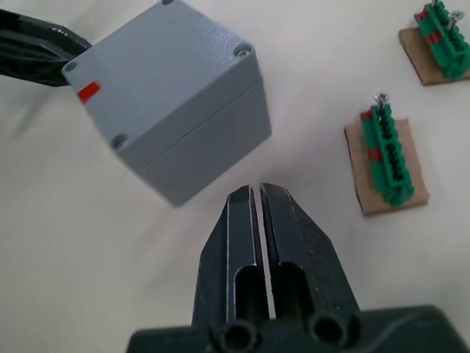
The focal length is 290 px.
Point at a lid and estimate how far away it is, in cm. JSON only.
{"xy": [161, 66], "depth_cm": 11.9}
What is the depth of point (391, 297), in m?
0.114
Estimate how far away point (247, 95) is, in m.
0.125
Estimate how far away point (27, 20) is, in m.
0.162
